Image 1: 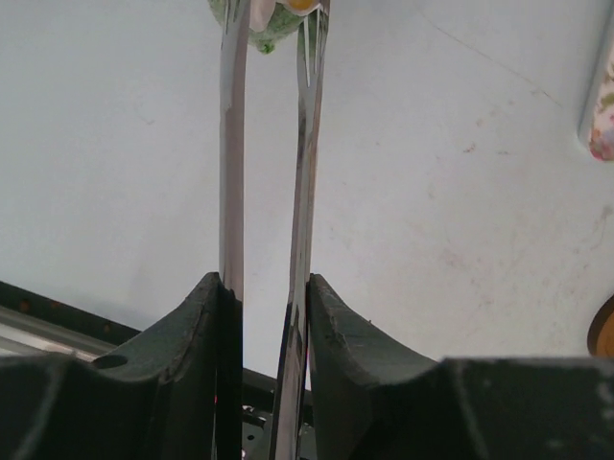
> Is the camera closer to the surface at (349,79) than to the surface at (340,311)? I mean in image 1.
nope
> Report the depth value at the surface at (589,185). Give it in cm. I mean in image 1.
about 36.3 centimetres
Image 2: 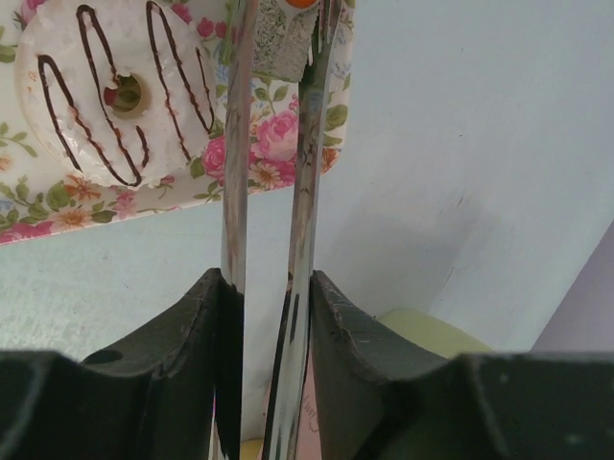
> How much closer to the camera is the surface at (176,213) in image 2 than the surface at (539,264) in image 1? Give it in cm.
18.6 centimetres
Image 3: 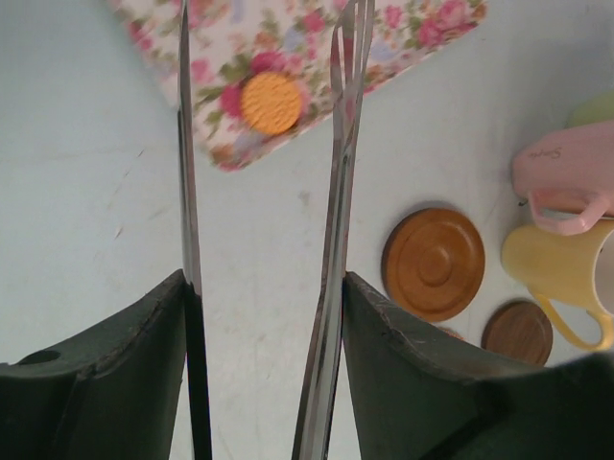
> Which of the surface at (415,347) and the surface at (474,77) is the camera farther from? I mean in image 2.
the surface at (474,77)
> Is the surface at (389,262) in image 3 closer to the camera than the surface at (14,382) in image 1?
nope
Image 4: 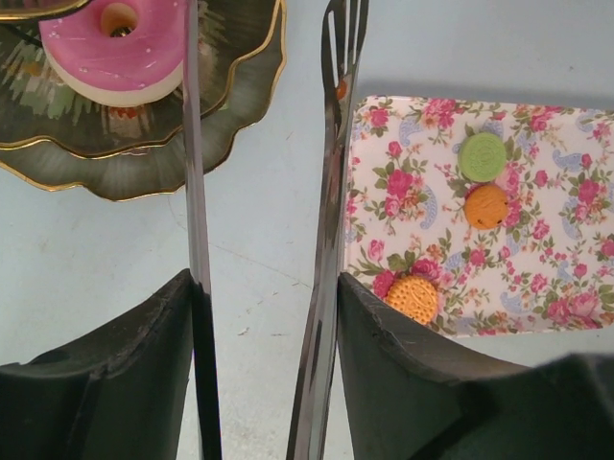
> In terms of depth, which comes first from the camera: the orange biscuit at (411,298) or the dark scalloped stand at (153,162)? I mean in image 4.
the dark scalloped stand
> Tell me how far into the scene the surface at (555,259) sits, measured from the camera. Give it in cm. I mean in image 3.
about 37.3 centimetres
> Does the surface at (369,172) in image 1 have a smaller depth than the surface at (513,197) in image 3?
yep
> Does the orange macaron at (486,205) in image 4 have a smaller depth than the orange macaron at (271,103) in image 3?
nope
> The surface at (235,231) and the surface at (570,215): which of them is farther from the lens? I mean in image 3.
the surface at (570,215)
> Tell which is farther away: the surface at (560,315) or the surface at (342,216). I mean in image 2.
the surface at (560,315)
